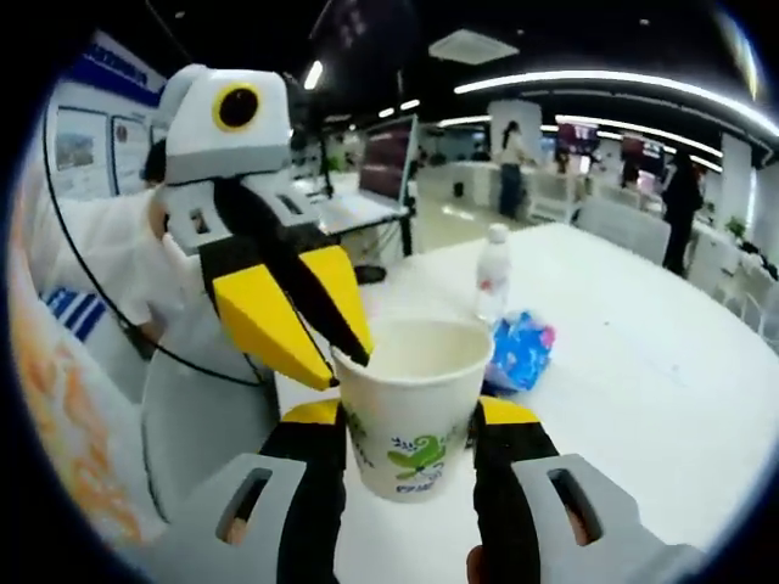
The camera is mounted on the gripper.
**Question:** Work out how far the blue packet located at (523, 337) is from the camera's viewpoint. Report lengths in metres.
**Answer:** 0.356 metres.

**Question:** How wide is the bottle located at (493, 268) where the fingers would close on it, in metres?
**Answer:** 0.055 metres.

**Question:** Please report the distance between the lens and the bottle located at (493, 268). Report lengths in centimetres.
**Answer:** 41.1 centimetres.

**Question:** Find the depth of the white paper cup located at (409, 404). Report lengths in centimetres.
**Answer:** 7.3 centimetres.

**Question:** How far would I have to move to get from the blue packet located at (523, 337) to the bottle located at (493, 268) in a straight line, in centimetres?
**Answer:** 12.5 centimetres.

